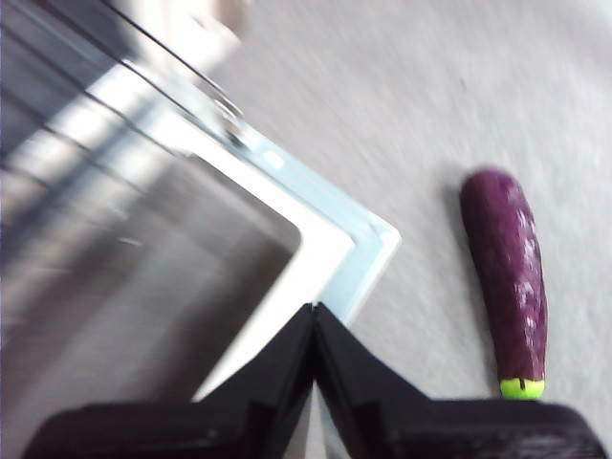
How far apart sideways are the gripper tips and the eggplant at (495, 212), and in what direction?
12.2cm to the right
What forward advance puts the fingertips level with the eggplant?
About 17.4cm
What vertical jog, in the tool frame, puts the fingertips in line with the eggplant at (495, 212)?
2.1cm down
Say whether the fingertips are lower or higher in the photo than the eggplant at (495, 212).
Lower
